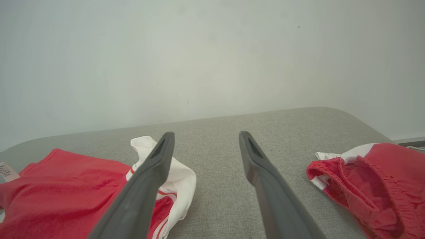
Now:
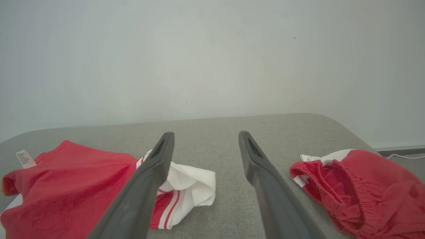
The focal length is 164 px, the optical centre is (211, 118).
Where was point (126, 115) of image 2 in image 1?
[125, 118]
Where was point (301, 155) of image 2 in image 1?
[317, 153]
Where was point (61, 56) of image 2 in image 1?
[56, 61]
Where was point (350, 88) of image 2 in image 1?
[360, 79]
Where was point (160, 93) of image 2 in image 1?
[159, 94]
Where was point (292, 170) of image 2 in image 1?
[309, 170]
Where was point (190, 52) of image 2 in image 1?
[188, 49]
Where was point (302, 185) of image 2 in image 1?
[322, 187]
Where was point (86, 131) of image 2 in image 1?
[83, 137]
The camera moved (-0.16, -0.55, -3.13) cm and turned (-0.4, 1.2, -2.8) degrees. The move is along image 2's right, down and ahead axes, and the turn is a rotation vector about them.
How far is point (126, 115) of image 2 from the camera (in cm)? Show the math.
Same point in image 1: (125, 118)
Lens distortion: small
Without the rotation = (125, 118) rotated by (0.4, -1.2, 2.8) degrees = (121, 113)
Disparity in x = 121 − 126 = -5 px, too small to triangulate
Depth by eye ≈ 63.1 cm
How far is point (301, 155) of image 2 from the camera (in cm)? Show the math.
Same point in image 1: (317, 153)
Lens distortion: small
Without the rotation = (317, 153) rotated by (0.4, -1.2, 2.8) degrees = (310, 156)
Disparity in x = 310 − 301 = 9 px, too small to triangulate
Depth by eye ≈ 30.0 cm
